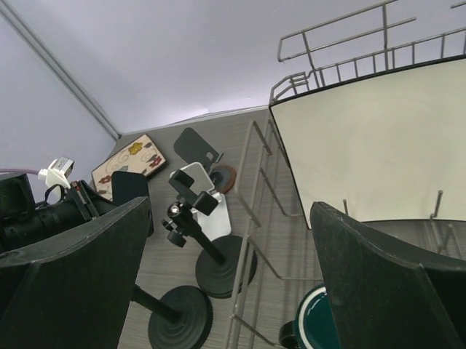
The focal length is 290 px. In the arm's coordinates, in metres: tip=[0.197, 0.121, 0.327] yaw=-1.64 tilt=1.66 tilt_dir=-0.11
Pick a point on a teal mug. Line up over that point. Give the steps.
Teal mug: pixel (313, 330)
Spot straight below the gripper: (311, 323)
Gap right in the picture: about 0.000 m
Gap up in the picture: about -0.007 m
Picture right, in the arm's axes = (cos(yaw), sin(yaw)) = (cos(-1.64), sin(-1.64)) = (-0.069, -0.998)
Picture up, in the arm's axes = (-sin(yaw), cos(yaw)) = (0.998, -0.069)
Move = gap right * picture right + gap up * picture up = 0.000 * (-0.069, -0.998) + (-0.007) * (0.998, -0.069) = (-0.007, 0.000) m
Target = tip + move = (0.197, 0.121) + (-0.007, 0.000) = (0.190, 0.121) m
Distance to move = sqrt((-0.007)^2 + 0.000^2) = 0.007 m
Lined up before moving (within 0.02 m)? 0.007 < 0.02, so yes
